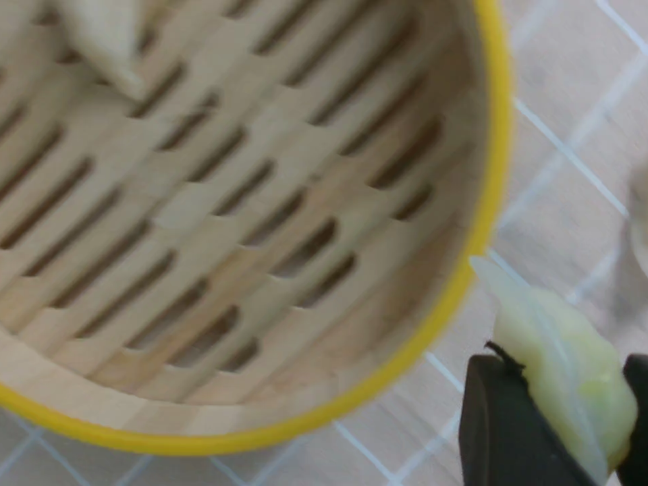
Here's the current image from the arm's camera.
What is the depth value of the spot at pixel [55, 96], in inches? 8.3
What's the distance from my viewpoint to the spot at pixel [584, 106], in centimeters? 23.5
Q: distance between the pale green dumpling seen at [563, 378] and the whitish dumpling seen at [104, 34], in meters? 0.176
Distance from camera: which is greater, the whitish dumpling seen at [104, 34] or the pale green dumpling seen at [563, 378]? whitish dumpling
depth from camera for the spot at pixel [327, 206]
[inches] 8.4
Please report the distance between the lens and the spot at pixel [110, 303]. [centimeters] 22.0
